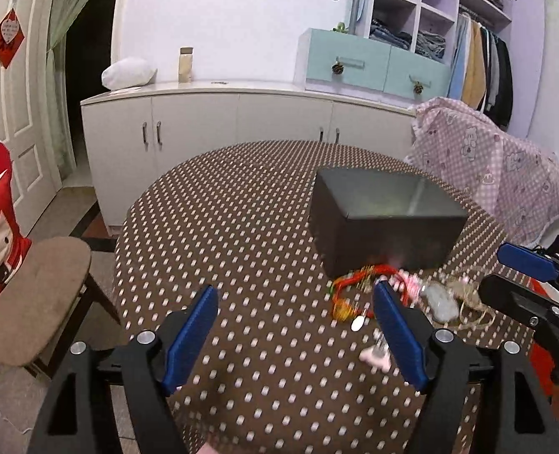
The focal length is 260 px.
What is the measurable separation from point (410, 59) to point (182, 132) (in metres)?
1.07

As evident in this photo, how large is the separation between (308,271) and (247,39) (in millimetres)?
1379

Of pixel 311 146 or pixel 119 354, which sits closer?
pixel 119 354

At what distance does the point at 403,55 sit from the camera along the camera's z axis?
880mm

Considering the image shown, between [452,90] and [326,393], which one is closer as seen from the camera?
[326,393]

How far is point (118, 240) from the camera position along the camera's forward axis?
9.15 inches

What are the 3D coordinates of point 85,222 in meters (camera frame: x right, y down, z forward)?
(-1.258, -0.017, 1.317)

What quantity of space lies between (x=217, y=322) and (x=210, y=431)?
0.08 metres

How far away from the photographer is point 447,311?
18.3 centimetres

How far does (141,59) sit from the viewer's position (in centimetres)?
101.2

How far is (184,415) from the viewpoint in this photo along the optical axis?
0.11 metres

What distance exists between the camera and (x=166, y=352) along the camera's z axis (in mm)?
70

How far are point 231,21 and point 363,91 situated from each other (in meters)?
0.81

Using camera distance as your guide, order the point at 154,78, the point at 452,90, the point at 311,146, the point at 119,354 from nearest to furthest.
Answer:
the point at 119,354, the point at 311,146, the point at 452,90, the point at 154,78

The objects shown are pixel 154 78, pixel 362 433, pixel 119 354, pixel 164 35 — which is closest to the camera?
pixel 119 354

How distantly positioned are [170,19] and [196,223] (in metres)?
1.45

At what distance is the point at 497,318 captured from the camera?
17.5 centimetres

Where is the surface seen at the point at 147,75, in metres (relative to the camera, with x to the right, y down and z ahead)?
(-0.725, -0.803, 1.069)

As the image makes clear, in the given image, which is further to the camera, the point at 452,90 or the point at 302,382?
the point at 452,90

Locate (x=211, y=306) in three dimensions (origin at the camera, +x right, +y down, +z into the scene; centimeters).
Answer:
(-3.1, 3.6, 11.0)

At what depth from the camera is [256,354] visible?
0.510ft

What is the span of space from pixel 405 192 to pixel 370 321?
126 mm

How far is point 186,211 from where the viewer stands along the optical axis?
0.28m
